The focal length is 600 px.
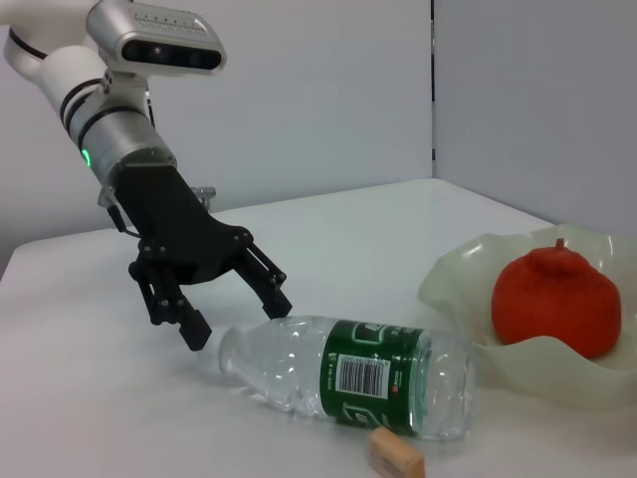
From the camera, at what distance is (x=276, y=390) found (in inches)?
14.99

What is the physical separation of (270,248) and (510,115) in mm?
334

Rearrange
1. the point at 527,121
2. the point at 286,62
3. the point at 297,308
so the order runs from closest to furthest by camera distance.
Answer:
1. the point at 297,308
2. the point at 527,121
3. the point at 286,62

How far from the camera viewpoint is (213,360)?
40.3 centimetres

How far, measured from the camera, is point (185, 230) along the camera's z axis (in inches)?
16.36

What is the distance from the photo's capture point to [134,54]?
0.389 metres

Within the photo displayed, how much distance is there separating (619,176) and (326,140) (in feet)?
1.322

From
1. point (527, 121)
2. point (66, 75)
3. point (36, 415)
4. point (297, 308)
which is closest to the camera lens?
point (36, 415)

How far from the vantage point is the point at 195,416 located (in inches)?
15.50

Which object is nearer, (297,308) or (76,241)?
(297,308)

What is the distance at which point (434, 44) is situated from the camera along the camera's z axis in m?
0.865

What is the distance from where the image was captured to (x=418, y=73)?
0.877 metres

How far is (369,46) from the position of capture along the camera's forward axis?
843 mm

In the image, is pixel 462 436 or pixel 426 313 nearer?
pixel 462 436

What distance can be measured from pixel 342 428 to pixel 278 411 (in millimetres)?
47

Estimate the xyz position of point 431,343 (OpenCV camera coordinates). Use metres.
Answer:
(0.061, 0.059, 0.349)

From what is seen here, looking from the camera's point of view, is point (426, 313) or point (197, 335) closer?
point (197, 335)

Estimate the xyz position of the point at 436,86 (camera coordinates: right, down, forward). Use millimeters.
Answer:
(161, -224, 881)

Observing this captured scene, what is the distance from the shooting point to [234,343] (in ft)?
1.307

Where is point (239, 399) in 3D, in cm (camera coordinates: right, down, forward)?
(-5.8, 10.8, 40.7)

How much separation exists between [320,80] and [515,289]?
505mm

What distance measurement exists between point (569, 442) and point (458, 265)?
167mm

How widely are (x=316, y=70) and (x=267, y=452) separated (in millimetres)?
597
